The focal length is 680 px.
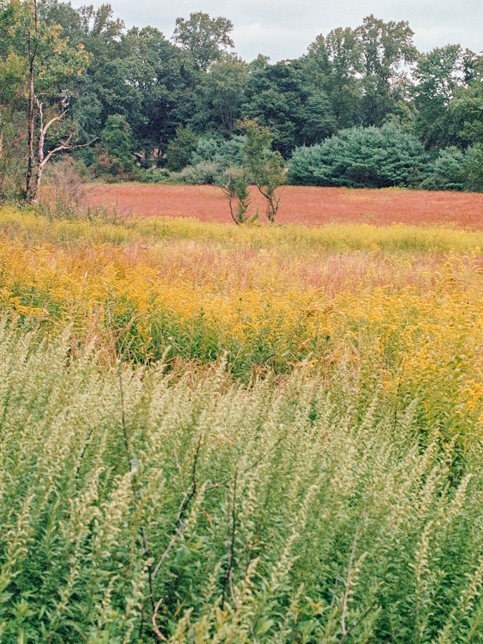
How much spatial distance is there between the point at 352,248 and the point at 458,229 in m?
11.5

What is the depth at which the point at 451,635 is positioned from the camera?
2306 mm

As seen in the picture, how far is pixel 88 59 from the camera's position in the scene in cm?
2533

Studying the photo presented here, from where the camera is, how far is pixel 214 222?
27.1 m

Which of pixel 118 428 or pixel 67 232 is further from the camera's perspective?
pixel 67 232

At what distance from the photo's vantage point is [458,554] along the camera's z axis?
9.31 feet

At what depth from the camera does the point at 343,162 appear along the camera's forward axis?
55.3m

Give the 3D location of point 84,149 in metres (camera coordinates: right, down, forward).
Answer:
(-15.66, -17.23, 68.59)

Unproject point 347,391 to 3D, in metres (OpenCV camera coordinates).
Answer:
(0.75, 0.49, 4.76)

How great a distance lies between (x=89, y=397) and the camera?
3.15 metres

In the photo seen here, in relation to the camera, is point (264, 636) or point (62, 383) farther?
point (62, 383)

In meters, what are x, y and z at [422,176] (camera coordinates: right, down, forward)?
(14.76, -11.82, 54.42)

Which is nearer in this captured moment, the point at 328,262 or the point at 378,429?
the point at 378,429

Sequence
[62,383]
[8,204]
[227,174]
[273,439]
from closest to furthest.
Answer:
[273,439] → [62,383] → [8,204] → [227,174]

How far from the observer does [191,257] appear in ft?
38.0

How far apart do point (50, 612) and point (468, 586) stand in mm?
1442

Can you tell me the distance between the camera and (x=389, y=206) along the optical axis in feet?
135

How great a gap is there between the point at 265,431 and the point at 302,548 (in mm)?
648

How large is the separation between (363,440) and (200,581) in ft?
5.22

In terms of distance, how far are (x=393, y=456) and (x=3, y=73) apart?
73.6 feet

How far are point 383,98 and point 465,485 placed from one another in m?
80.6

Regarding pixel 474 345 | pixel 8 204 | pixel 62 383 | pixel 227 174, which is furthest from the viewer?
pixel 227 174

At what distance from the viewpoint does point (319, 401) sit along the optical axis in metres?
3.95
